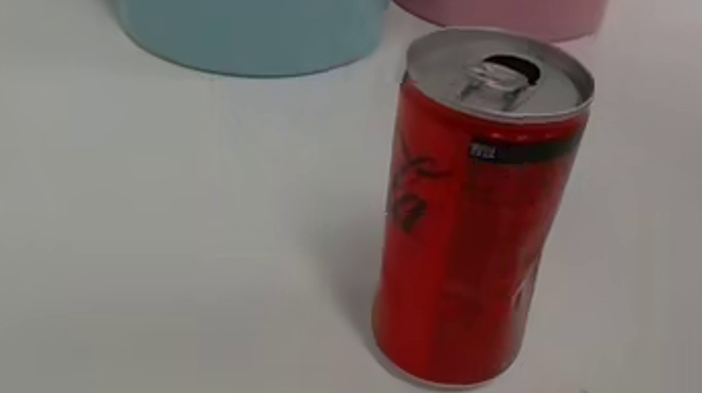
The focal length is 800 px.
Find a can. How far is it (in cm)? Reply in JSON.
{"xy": [485, 146], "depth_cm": 20.0}
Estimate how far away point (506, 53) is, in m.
0.229
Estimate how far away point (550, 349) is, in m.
0.275
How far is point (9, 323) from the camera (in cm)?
25.8
